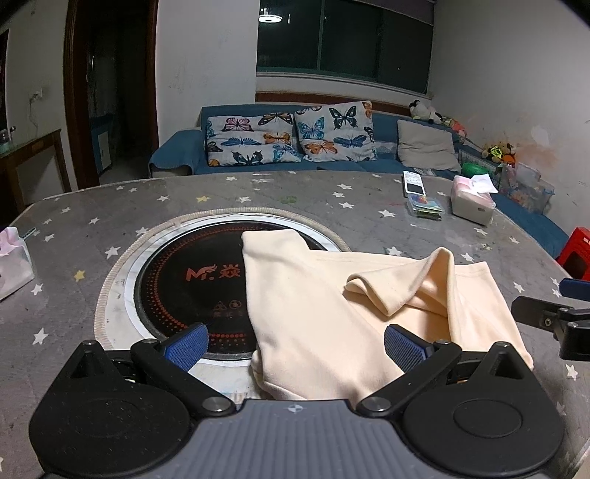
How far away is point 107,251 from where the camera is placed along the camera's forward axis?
1.054 ft

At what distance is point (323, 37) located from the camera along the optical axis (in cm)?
213.3

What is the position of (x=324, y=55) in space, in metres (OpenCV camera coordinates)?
(0.289, -2.134, 2.264)

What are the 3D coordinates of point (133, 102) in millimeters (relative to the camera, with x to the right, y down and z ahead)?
(-2256, -2186, 2829)

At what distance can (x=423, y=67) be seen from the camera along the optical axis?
95.55 inches

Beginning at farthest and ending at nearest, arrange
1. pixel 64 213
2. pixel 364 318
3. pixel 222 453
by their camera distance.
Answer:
pixel 64 213, pixel 364 318, pixel 222 453

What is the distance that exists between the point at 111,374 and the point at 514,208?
212.9 centimetres

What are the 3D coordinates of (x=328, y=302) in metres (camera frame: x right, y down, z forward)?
(0.032, 0.042, 0.269)

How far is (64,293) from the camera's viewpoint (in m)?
0.25

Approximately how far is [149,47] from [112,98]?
2.25 metres

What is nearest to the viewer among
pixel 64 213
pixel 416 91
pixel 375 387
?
pixel 375 387

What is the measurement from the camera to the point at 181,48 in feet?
4.77

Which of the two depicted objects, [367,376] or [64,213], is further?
[64,213]

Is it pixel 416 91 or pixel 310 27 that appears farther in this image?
pixel 416 91

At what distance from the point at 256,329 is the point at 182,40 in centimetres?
222.2

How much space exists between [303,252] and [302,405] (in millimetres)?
270

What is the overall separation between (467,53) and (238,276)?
3214 millimetres

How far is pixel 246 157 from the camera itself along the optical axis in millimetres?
1632

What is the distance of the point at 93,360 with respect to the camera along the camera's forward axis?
72 millimetres

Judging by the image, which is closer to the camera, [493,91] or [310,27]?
[493,91]

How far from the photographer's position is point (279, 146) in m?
1.72

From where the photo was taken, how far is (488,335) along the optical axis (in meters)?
0.21

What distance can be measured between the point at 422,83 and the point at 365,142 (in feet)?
5.63
